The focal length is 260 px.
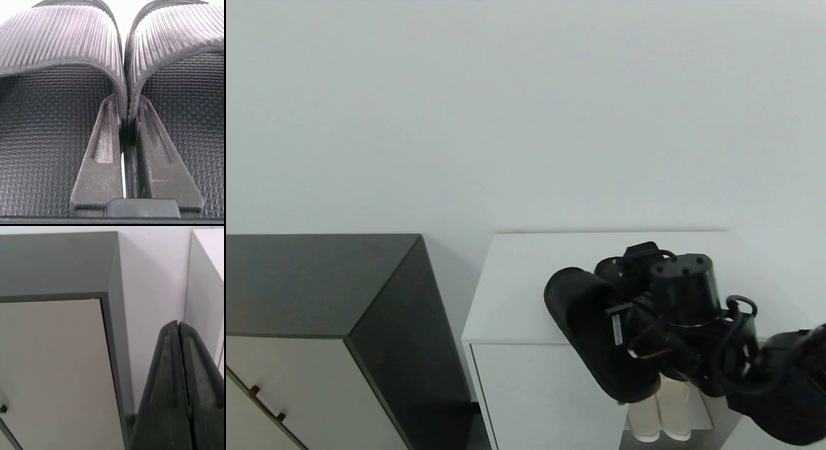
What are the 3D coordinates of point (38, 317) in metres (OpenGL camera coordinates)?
(-0.102, 0.029, -0.393)

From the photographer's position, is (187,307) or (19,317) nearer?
(19,317)

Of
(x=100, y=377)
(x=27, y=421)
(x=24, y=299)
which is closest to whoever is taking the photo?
(x=24, y=299)

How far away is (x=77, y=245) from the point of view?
51.8cm

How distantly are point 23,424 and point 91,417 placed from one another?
146mm

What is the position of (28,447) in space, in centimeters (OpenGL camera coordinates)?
(-19.0, -25.5, -64.5)

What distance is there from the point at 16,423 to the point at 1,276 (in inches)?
12.26

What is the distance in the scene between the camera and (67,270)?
0.424 meters

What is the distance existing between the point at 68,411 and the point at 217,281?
375mm

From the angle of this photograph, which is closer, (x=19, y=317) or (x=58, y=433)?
(x=19, y=317)

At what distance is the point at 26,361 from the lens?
45.3 centimetres

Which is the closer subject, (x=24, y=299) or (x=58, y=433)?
(x=24, y=299)

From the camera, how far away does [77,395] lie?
502 mm

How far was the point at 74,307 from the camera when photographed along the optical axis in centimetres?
37.5

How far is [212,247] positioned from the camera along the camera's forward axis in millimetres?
462

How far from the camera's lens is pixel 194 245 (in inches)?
21.60

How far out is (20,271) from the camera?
43.8cm

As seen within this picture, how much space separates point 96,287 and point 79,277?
45 millimetres

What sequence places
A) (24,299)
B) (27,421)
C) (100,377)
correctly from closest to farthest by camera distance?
(24,299) < (100,377) < (27,421)

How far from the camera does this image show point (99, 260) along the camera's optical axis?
44.7cm

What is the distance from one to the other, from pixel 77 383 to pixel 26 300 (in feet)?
0.574

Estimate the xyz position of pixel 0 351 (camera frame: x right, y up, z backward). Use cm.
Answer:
(-17.1, -2.2, -44.5)

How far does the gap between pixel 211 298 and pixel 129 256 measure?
0.260m
